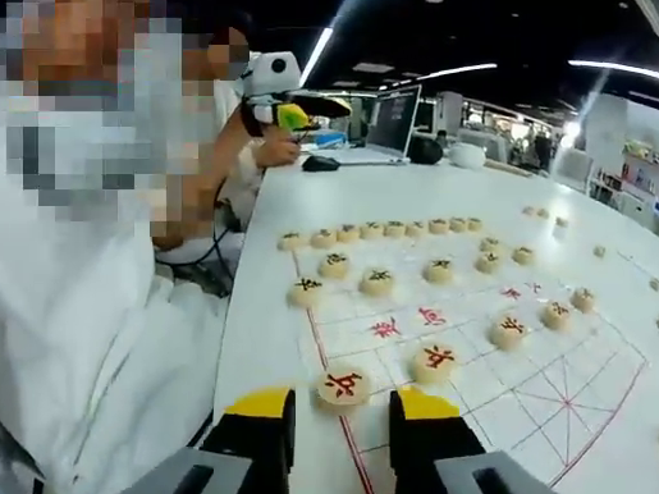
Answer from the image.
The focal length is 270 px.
Operator: Ranking the surface at (x=297, y=225) and the surface at (x=383, y=456) by distance from the camera, which comes out farther?
Robot: the surface at (x=297, y=225)
Operator: What's the camera depth reading for the surface at (x=503, y=356)?
Robot: 5.4 inches
Operator: How far back from the lens is the surface at (x=495, y=138)?
Robot: 50.5 inches
